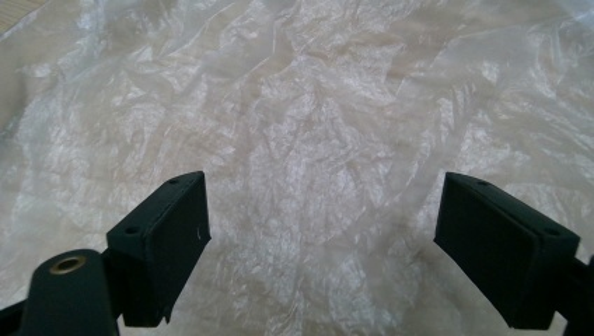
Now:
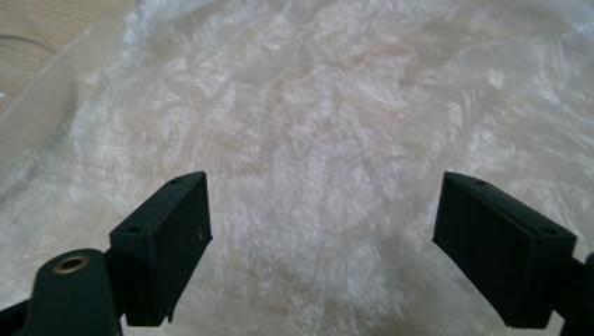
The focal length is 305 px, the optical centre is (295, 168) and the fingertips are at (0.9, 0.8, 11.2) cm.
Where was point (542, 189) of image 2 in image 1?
[540, 195]
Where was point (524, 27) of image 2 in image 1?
[520, 15]
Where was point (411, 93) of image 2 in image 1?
[399, 87]
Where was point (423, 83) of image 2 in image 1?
[412, 76]
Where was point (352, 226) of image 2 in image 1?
[335, 237]
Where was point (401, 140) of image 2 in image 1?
[388, 140]
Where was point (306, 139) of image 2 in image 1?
[284, 139]
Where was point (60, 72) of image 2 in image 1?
[5, 63]
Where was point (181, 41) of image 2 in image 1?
[145, 27]
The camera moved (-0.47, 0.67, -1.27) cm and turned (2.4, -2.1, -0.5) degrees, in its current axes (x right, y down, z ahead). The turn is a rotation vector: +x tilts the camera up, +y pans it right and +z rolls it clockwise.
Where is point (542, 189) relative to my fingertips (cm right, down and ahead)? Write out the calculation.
In image 1: (540, 195)
Lens distortion: small
Without the rotation = (540, 195) rotated by (-2.4, 2.1, 0.5) degrees = (560, 211)
Disparity in y = 211 - 189 = 22 px
Pixels from centre = 211 - 168 = 43 px
Depth = (focal length * move down - pixels from centre * move ahead) / disparity = (305 * 0.67 - 43 * (-1.27)) / 22 = (204.35 - (-54.61)) / 22 = 258.96 / 22 = 11.8 cm
Right of the camera = (x - centre x) * depth / focal length = (542 - 295) * 11.8 / 305 = 9.6 cm
Down from the camera = (y - centre y) * depth / focal length = (189 - 168) * 11.8 / 305 = 0.8 cm
From the fingertips = (right, down, depth) - fingertips = (9.6, 0.8, 11.8) - (0.9, 0.8, 11.2) = (8.7, 0.0, 0.6) cm
Between the fingers? no
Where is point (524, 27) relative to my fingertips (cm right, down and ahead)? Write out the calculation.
In image 1: (520, 15)
Lens distortion: small
Without the rotation = (520, 15) rotated by (-2.4, 2.1, 0.5) degrees = (534, 29)
Disparity in x = 534 - 524 = 10 px
Pixels from centre = 534 - 295 = 239 px
Depth = (focal length * move right - pixels from centre * move ahead) / disparity = (305 * (-0.47) - 239 * (-1.27)) / 10 = (-143.35 - (-303.53)) / 10 = 160.18 / 10 = 16.0 cm
Right of the camera ~ 12.1 cm
Down from the camera ~ -7.6 cm
From the fingertips = (right, down, depth) - fingertips = (12.1, -7.6, 16.0) - (0.9, 0.8, 11.2) = (11.2, -8.4, 4.8) cm
Between the fingers? no
